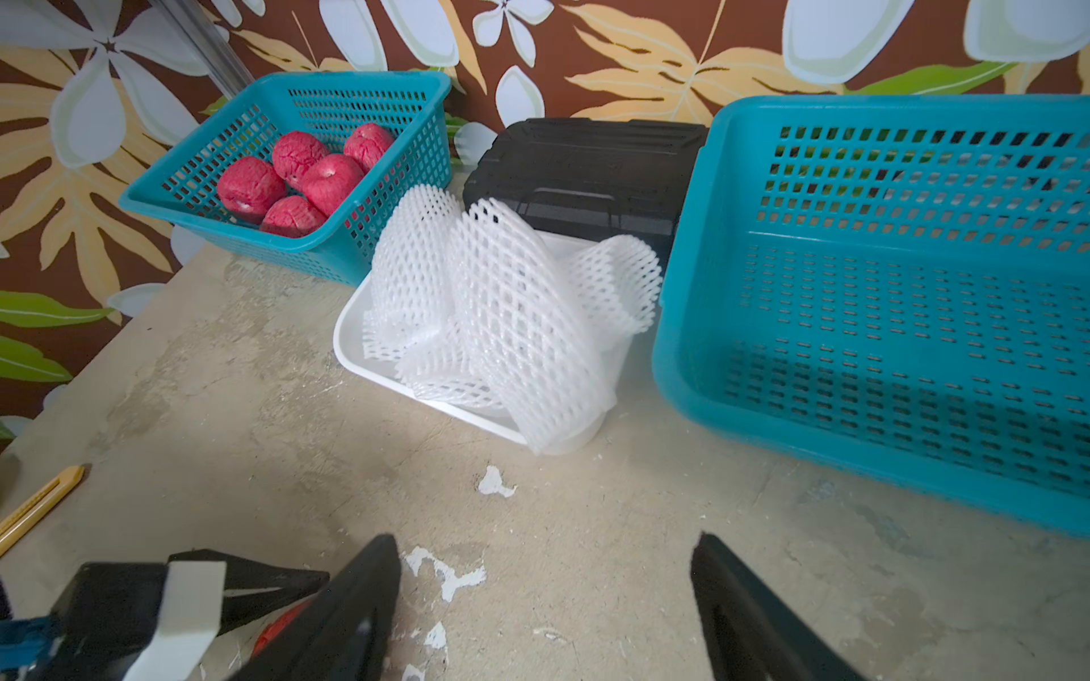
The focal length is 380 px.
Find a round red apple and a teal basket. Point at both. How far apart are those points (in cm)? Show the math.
Round red apple: at (251, 188), depth ~ 49.2 cm
Teal basket: at (876, 324), depth ~ 29.8 cm
Difference across the image ~ 65.7 cm
Depth difference = 49.2 - 29.8 = 19.4 cm
Distance = sqrt(difference across the image**2 + depth difference**2) = sqrt(65.7**2 + 19.4**2) = 68.5 cm
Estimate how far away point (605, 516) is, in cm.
27.2
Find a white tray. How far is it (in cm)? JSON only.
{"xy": [376, 370], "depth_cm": 29.9}
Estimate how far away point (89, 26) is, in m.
0.460
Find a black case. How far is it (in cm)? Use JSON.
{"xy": [592, 180], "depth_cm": 35.0}
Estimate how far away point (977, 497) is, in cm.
15.1
